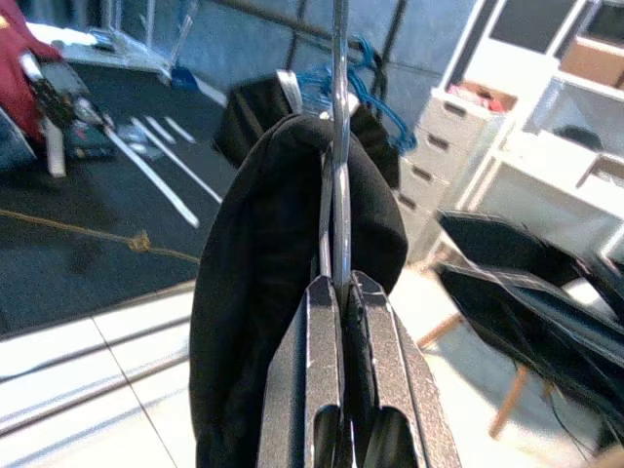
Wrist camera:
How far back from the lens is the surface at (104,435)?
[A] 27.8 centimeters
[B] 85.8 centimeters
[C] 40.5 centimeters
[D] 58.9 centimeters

B

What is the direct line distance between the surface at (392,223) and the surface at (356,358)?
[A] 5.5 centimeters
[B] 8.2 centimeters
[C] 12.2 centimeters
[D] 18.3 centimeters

B

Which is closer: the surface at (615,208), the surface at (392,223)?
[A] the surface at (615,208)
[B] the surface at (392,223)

B

